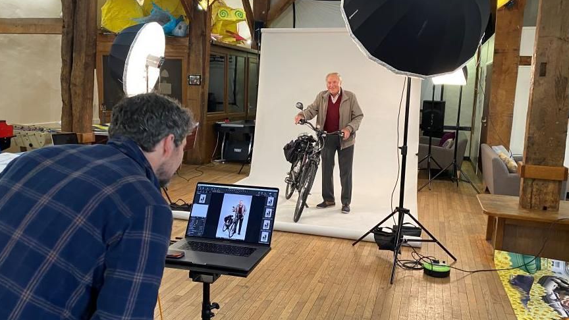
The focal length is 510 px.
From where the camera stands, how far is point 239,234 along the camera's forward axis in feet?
7.12

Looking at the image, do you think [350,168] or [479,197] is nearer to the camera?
[479,197]

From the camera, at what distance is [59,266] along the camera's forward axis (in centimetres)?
110

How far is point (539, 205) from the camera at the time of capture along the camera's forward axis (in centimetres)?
405

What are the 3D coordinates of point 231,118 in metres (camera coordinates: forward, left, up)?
(9.42, 0.99, 0.77)

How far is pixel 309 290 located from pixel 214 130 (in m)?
5.42

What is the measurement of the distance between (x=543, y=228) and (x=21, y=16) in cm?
775

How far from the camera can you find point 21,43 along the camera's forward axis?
810 cm

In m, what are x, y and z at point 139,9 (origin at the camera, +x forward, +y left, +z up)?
(7.80, 2.23, 2.32)

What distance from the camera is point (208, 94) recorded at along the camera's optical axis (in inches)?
329

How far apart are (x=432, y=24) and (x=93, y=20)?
365 cm

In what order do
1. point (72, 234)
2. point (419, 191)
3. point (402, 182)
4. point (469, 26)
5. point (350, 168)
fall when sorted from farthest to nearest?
point (419, 191)
point (350, 168)
point (402, 182)
point (469, 26)
point (72, 234)

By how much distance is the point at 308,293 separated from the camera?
341 centimetres

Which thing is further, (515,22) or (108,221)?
(515,22)

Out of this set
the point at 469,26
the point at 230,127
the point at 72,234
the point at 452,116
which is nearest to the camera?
the point at 72,234

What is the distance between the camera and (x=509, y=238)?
162 inches

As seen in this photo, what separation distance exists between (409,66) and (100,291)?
6.57 ft

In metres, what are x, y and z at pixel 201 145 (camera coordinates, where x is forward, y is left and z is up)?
(8.25, 1.35, 0.24)

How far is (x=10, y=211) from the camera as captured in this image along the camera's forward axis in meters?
1.14

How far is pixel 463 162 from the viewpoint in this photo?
33.7ft

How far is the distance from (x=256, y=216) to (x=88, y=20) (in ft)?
11.9

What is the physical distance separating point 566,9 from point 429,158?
4.09m

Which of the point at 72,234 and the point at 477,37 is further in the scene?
the point at 477,37
